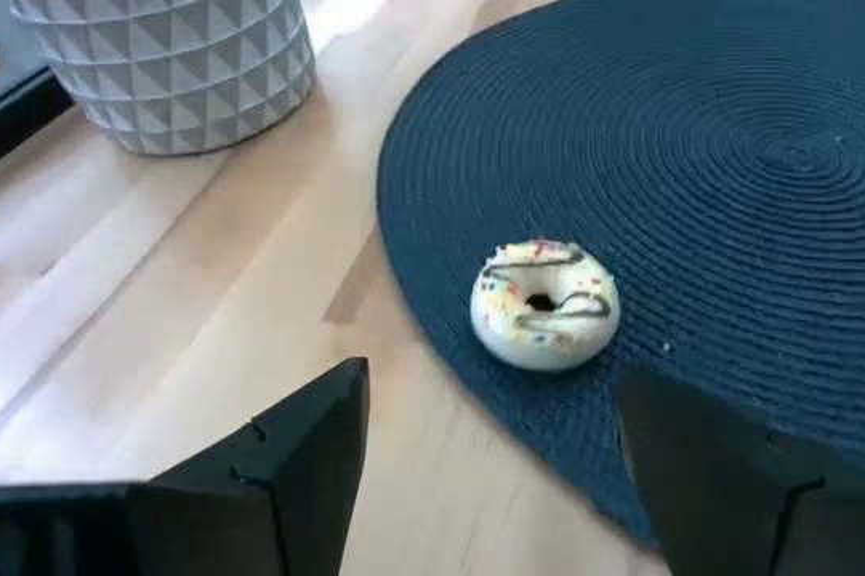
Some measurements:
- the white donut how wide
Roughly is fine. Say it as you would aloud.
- Five centimetres.
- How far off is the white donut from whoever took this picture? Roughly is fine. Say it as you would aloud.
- Sixteen centimetres.
